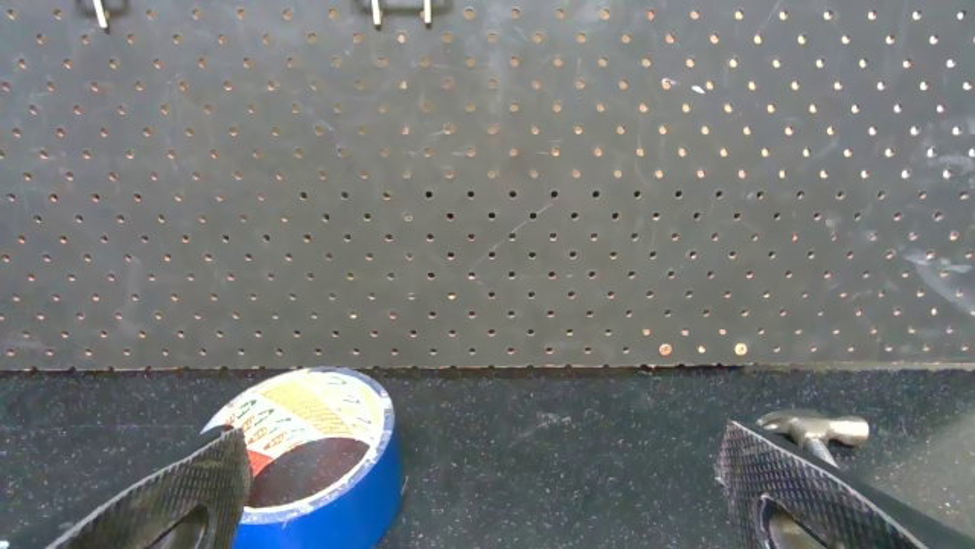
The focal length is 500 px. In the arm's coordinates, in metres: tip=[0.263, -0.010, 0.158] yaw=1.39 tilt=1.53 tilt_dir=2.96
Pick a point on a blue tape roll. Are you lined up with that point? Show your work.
Blue tape roll: pixel (306, 444)
Going straight down, the gripper lands: below the picture
Offset right in the picture ≈ -0.100 m
Offset up in the picture ≈ 0.118 m
Picture right, in the arm's axes = (cos(yaw), sin(yaw)) = (cos(1.39), sin(1.39)) = (0.180, 0.984)
Picture up, in the arm's axes = (-sin(yaw), cos(yaw)) = (-0.984, 0.180)
Move = offset right × picture right + offset up × picture up = -0.100 × (0.180, 0.984) + 0.118 × (-0.984, 0.180) = (-0.134, -0.077) m
Goal = tip + move = (0.263, -0.010) + (-0.134, -0.077) = (0.129, -0.087) m
Distance to move = √((-0.134)² + (-0.077)²) = 0.155 m
Lined up (within 0.02 m)? 0.155 ≥ 0.02, so no
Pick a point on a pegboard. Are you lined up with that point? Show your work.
Pegboard: pixel (488, 200)
Going straight down, the gripper lands: below the picture
Offset right in the picture ≈ -0.003 m
Offset up in the picture ≈ 0.218 m
Picture right, in the arm's axes = (cos(yaw), sin(yaw)) = (cos(1.39), sin(1.39)) = (0.180, 0.984)
Picture up, in the arm's axes = (-sin(yaw), cos(yaw)) = (-0.984, 0.180)
Move = offset right × picture right + offset up × picture up = -0.003 × (0.180, 0.984) + 0.218 × (-0.984, 0.180) = (-0.215, 0.036) m
Goal = tip + move = (0.263, -0.010) + (-0.215, 0.036) = (0.048, 0.026) m
Distance to move = √((-0.215)² + 0.036²) = 0.218 m
Lined up (within 0.02 m)? 0.218 ≥ 0.02, so no
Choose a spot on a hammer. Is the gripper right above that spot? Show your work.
Hammer: pixel (815, 432)
Going straight down, the gripper lands: below the picture
Offset right in the picture ≈ 0.179 m
Offset up in the picture ≈ 0.126 m
Picture right, in the arm's axes = (cos(yaw), sin(yaw)) = (cos(1.39), sin(1.39)) = (0.180, 0.984)
Picture up, in the arm's axes = (-sin(yaw), cos(yaw)) = (-0.984, 0.180)
Move = offset right × picture right + offset up × picture up = 0.179 × (0.180, 0.984) + 0.126 × (-0.984, 0.180) = (-0.092, 0.199) m
Goal = tip + move = (0.263, -0.010) + (-0.092, 0.199) = (0.171, 0.189) m
Distance to move = √((-0.092)² + 0.199²) = 0.219 m
Lined up (within 0.02 m)? 0.219 ≥ 0.02, so no
